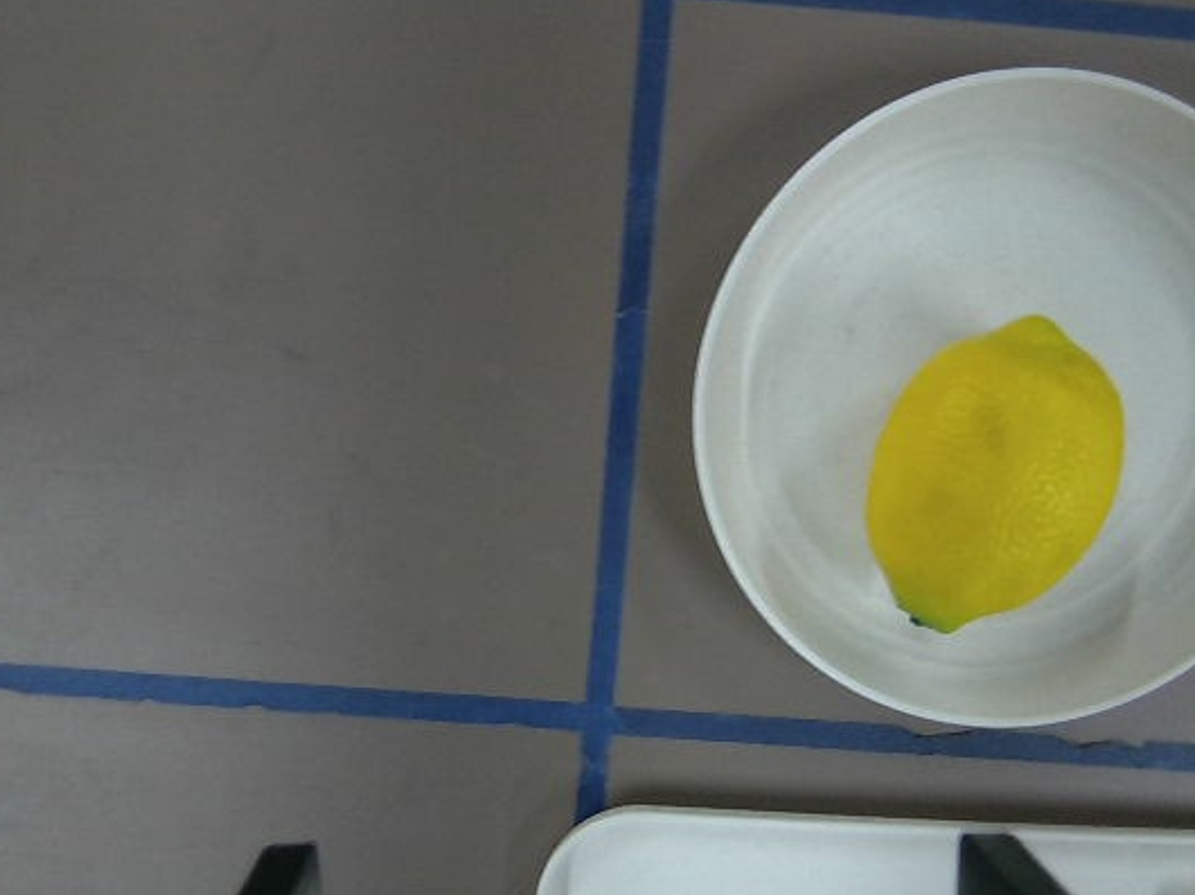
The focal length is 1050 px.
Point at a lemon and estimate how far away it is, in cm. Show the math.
Position in the image: (997, 449)
Edge pixels: (948, 348), (1041, 593)
Size in pixels = √((1041 - 948)² + (593 - 348)²) = 262 px
True size ≈ 7.4 cm
Depth = focal length × true size / size in pixels = 1050 × 7.4 / 262 = 29.7 cm
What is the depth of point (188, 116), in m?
0.330
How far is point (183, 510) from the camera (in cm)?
34.8
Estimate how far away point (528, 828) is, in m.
0.363
